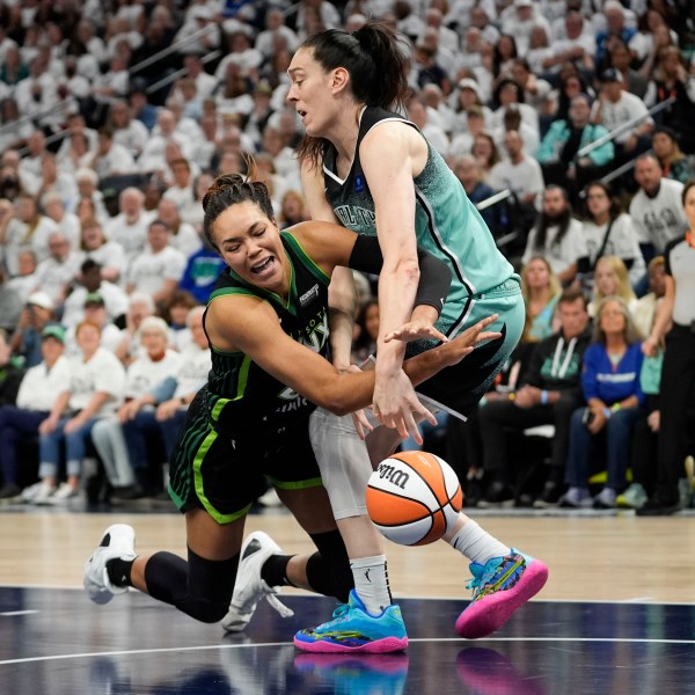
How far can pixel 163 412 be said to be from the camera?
11461 millimetres

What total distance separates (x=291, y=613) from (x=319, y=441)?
0.87 m

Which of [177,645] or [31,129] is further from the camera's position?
[31,129]

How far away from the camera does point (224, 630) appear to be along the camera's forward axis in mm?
4840

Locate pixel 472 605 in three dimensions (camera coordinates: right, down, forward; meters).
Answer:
(0.36, 0.75, 4.28)

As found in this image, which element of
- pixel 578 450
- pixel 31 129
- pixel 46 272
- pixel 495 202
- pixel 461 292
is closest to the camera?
pixel 461 292

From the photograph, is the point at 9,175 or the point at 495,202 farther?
the point at 9,175

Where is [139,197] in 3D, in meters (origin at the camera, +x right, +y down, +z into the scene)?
(-2.04, -1.47, 14.33)

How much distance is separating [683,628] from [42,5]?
17.0 metres

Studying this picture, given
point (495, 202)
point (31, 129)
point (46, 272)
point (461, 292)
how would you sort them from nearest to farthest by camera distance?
point (461, 292) → point (495, 202) → point (46, 272) → point (31, 129)

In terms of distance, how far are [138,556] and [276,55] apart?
39.4ft

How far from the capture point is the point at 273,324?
13.2ft

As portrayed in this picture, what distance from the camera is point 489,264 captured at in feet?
14.3

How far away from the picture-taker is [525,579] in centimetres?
430

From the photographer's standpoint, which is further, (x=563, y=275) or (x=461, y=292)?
(x=563, y=275)

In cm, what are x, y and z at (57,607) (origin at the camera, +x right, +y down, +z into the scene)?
(-108, 96, 542)

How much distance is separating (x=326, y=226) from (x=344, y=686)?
1396mm

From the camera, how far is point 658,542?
25.0ft

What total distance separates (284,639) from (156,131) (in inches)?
496

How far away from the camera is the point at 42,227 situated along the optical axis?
49.3 feet

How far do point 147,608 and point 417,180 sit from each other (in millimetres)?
2163

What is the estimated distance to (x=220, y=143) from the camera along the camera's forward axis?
15.1 meters

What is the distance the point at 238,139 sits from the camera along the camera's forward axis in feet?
48.5
